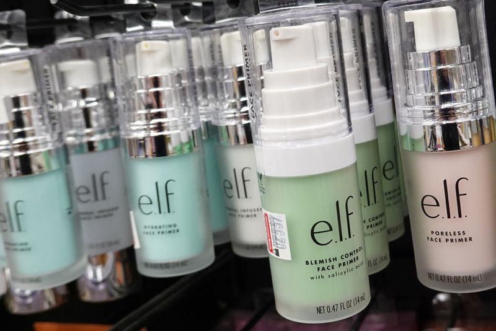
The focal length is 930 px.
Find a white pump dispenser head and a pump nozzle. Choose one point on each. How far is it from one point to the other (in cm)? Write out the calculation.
White pump dispenser head: pixel (299, 108), depth ~ 29.7 cm
Pump nozzle: pixel (434, 28), depth ~ 30.6 cm
Gap in the image plane ~ 5.3 cm
Depth gap = 30.6 - 29.7 = 0.9 cm
Total distance = sqrt(gap in the image plane**2 + depth gap**2) = sqrt(5.3**2 + 0.9**2) = 5.4 cm
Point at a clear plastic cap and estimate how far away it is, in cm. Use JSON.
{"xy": [296, 77], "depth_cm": 29.7}
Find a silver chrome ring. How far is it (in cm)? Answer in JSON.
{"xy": [162, 144], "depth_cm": 34.5}
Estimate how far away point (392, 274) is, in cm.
36.1
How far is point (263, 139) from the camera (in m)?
0.30
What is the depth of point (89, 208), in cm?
39.3
